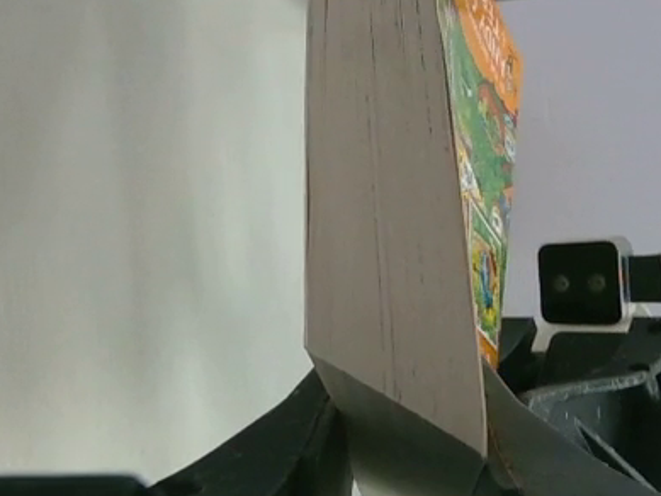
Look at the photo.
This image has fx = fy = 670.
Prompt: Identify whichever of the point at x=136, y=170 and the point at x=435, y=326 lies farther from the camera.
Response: The point at x=136, y=170 sits farther back.

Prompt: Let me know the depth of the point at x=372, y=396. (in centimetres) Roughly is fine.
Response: It's roughly 10 cm from the lens.

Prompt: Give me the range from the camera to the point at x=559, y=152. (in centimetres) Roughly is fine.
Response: I'd say 80 cm.

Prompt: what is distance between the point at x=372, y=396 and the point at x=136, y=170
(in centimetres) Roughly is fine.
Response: 25 cm or so.

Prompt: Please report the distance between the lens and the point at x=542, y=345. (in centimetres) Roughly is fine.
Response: Somewhere near 30 cm.

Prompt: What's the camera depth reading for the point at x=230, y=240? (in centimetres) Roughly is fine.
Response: Its depth is about 39 cm.

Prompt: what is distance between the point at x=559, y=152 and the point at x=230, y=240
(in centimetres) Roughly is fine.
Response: ~54 cm

